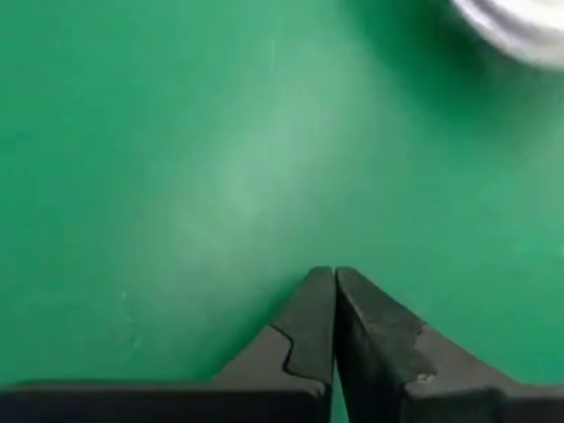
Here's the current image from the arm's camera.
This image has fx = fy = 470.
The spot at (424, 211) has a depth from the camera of 5 in.
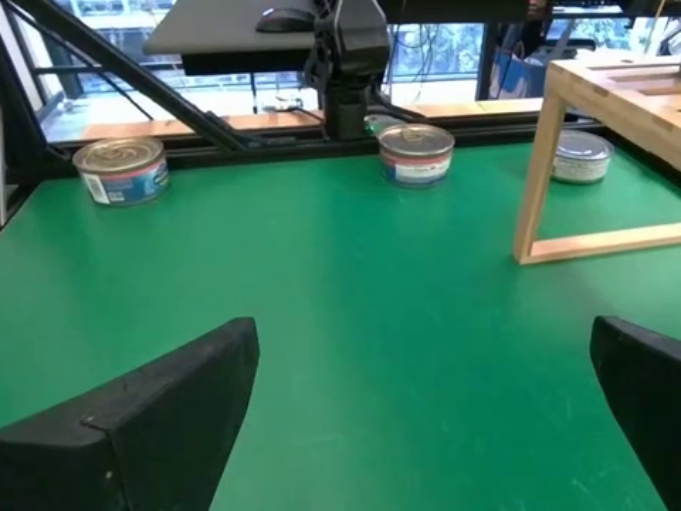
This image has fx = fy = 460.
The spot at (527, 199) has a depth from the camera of 15 in.
